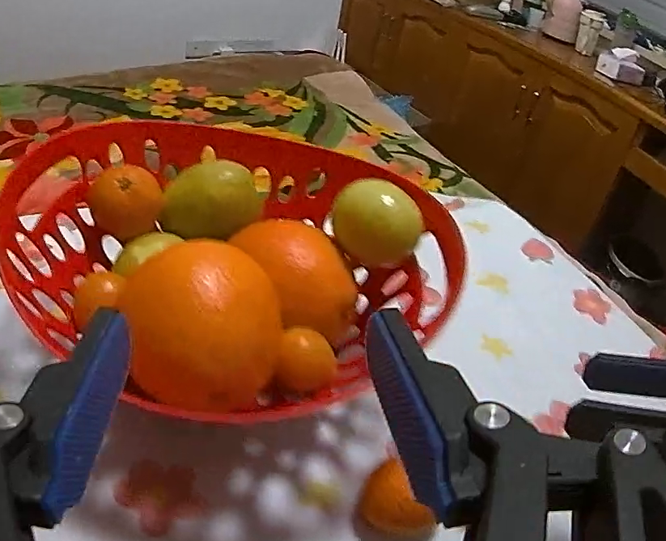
How much more remote from the camera is the point at (410, 117) than the point at (254, 103)?
(A) 2.19 metres
(B) 1.21 metres
(C) 3.96 metres
(D) 0.67 metres

D

Is the point at (53, 518) or the point at (201, 444) the nearer one?
(A) the point at (201, 444)
(B) the point at (53, 518)

B

Give the depth of the point at (562, 381) relative to the camera.
(A) 0.15 metres
(B) 0.34 metres
(C) 0.23 metres
(D) 0.10 metres

B

Depth to the point at (36, 55), please.
(A) 1.60 metres
(B) 2.80 metres

A

For the log: distance between the point at (53, 518) and the point at (562, 381)?
(A) 0.17 metres
(B) 0.08 metres
(C) 0.04 metres
(D) 0.36 metres

D

